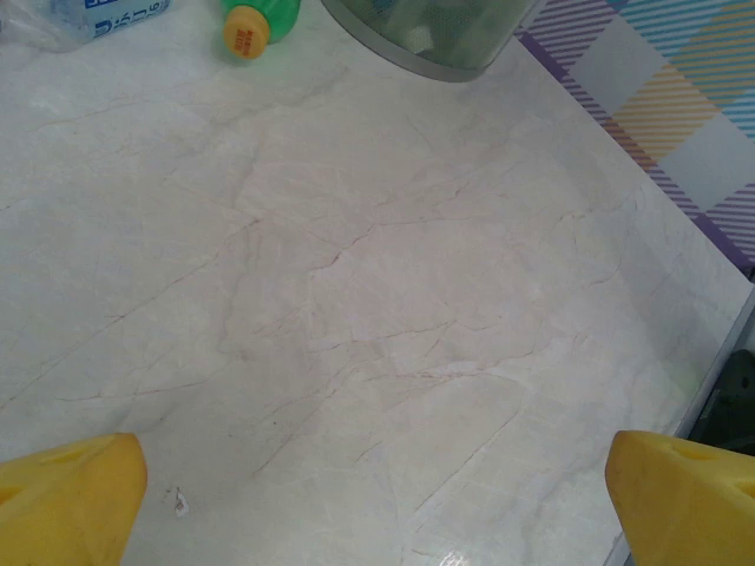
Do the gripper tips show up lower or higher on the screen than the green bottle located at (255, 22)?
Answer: Lower
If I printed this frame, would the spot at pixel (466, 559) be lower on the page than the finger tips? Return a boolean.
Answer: True
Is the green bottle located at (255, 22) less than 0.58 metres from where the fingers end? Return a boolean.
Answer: True
